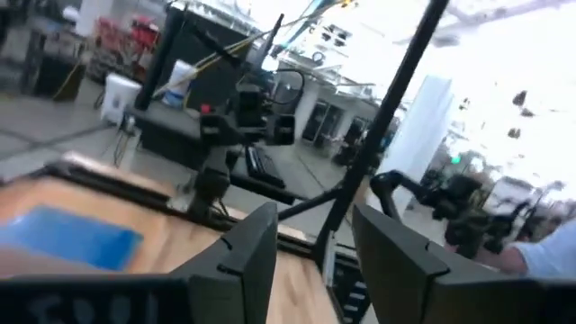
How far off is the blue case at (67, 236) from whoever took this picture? About 20 inches.
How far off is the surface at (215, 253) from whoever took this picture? About 3 inches.
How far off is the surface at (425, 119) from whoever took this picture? About 139 inches.
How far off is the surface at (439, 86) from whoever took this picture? About 138 inches.
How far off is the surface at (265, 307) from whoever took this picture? About 3 inches.
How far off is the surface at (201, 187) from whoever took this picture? About 30 inches.
